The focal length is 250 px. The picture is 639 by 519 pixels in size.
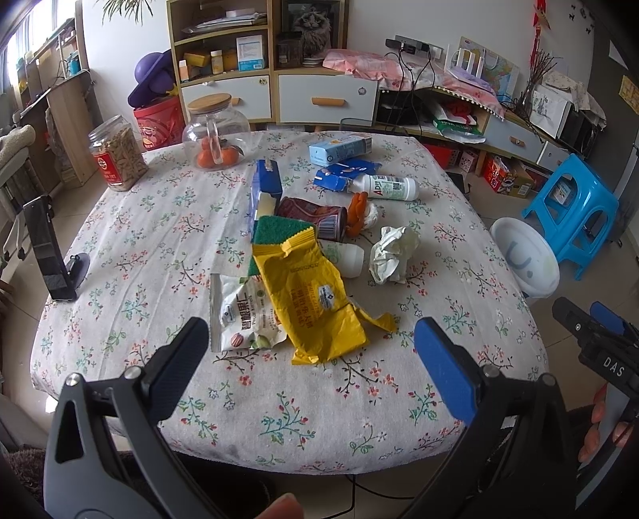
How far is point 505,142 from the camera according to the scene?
829 mm

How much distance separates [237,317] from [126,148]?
43.6cm

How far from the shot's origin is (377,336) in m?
0.23

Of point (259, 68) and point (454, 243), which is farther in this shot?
point (259, 68)

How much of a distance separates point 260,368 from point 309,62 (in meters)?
1.01

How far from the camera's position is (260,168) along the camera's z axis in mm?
256

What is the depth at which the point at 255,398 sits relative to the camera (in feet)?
0.62

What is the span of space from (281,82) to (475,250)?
82.4 cm

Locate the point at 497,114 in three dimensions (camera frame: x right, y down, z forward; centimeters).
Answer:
(82.4, -60.3, 71.9)

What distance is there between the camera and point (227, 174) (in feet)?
1.32

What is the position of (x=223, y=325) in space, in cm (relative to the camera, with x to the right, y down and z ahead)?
(-8.6, 7.3, 22.2)

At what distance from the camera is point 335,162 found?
40.3cm

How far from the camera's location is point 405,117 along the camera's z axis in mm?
841

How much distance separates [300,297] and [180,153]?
46.5 centimetres

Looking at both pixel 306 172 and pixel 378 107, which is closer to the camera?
pixel 306 172

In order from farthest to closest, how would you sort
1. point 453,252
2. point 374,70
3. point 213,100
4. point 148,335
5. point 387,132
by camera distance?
point 387,132 → point 374,70 → point 213,100 → point 453,252 → point 148,335

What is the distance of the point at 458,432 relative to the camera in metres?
0.16

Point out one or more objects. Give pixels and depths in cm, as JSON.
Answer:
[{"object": "white plastic bottle", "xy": [385, 187], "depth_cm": 35.1}, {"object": "white printed snack pouch", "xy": [244, 315], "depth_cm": 22.6}, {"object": "white floral cloth", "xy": [132, 240], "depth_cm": 30.5}, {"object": "torn yellow foil wrapper", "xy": [315, 296], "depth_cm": 21.1}]
